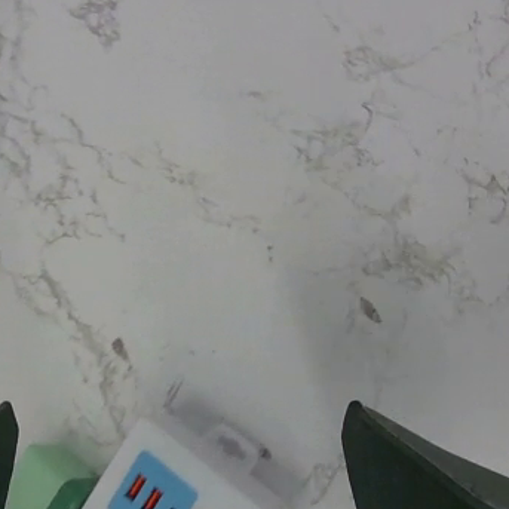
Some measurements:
For someone standing behind the camera and looking the same way, is the blue USB outlet to their left or right?
Left.
A vertical partition drawn in the image halfway between the blue USB outlet and the bright green block @ column 52, row 494 splits the picture in two. Which part holds the blue USB outlet: right or left?
Right.
To put the bright green block @ column 52, row 494 dead centre, is aiming the camera a bit more to the left the correct fix?
Yes.
